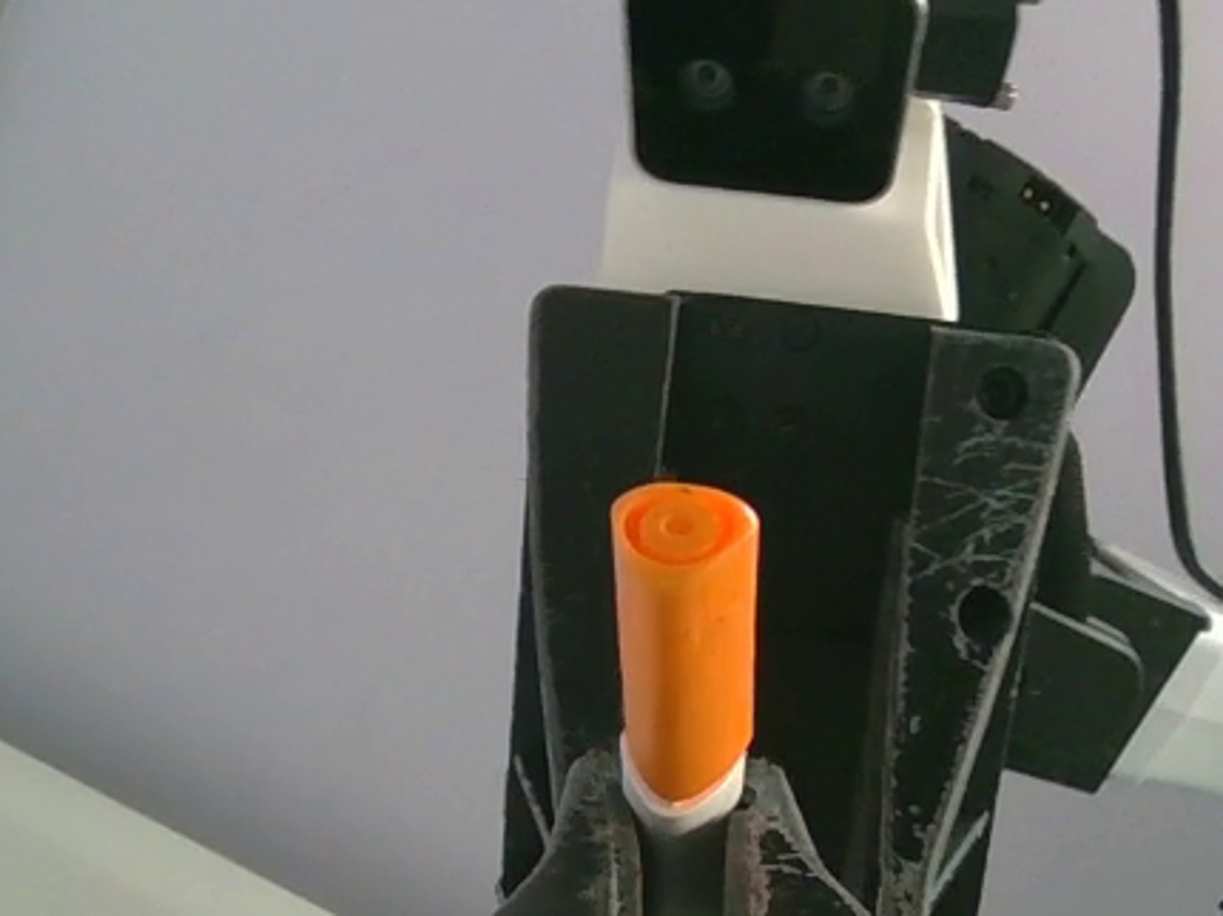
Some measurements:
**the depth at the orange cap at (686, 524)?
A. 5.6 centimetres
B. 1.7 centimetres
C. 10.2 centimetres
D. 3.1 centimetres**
C.

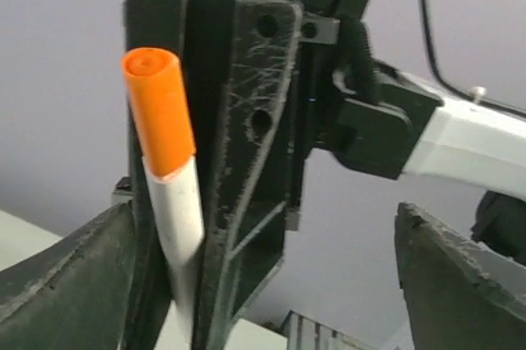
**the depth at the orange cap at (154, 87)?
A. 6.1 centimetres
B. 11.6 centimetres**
B.

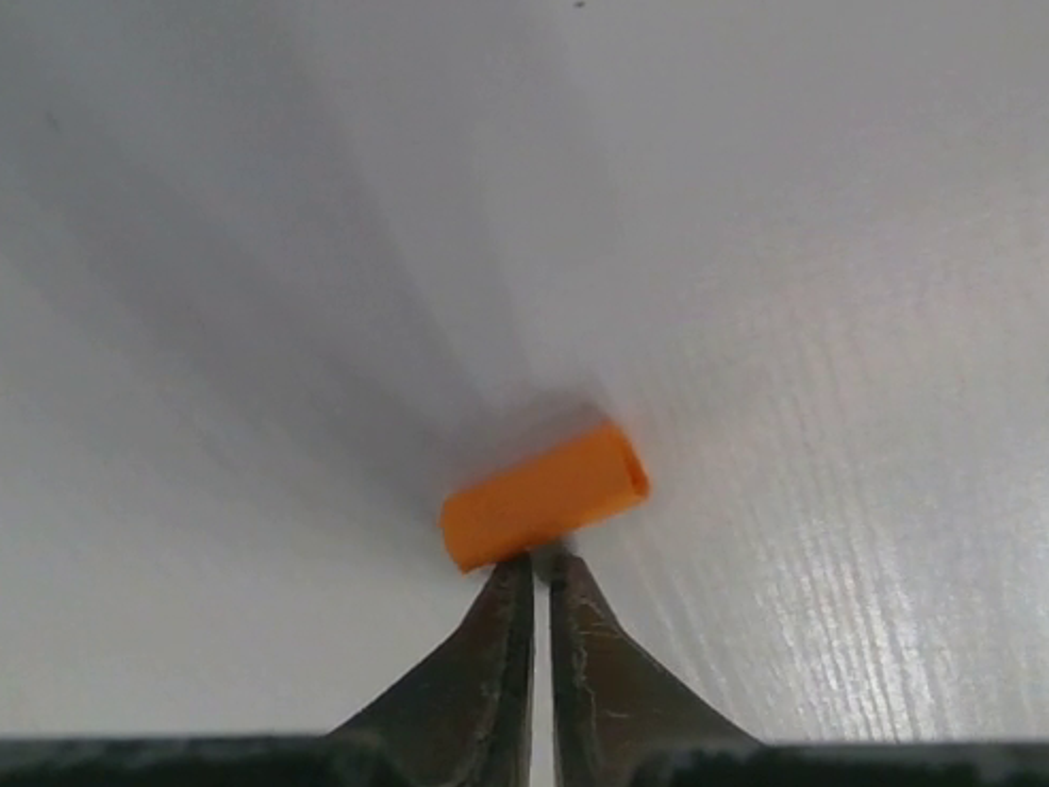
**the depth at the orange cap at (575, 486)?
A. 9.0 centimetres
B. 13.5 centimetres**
B.

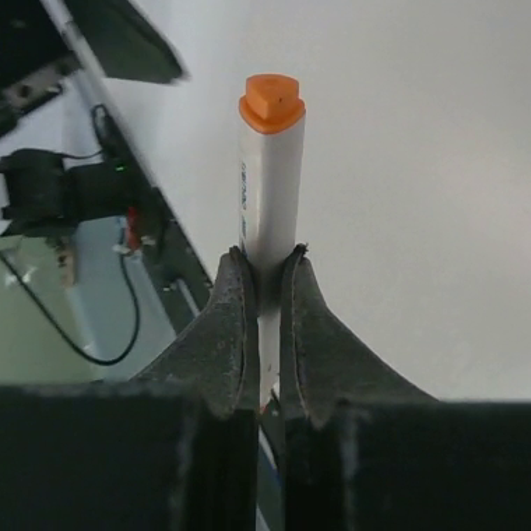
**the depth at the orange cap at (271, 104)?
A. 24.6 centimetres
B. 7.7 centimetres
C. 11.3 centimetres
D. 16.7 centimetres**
C.

